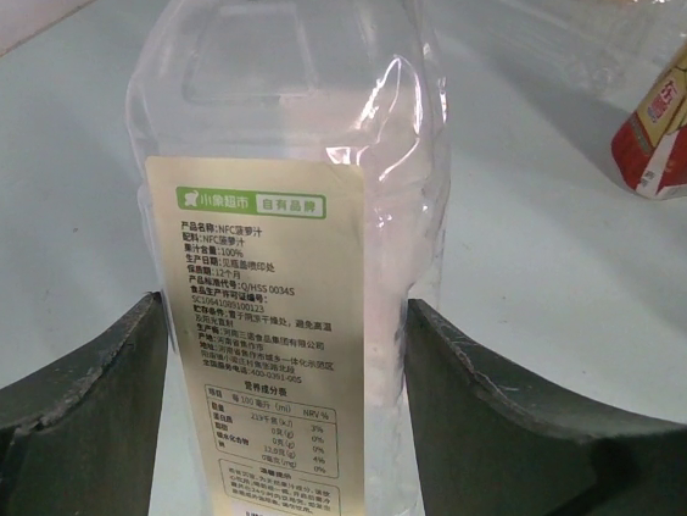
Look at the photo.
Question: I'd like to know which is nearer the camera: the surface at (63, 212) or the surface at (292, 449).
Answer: The surface at (292, 449).

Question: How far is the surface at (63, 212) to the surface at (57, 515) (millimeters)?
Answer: About 407 mm.

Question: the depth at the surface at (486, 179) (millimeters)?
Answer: About 417 mm.

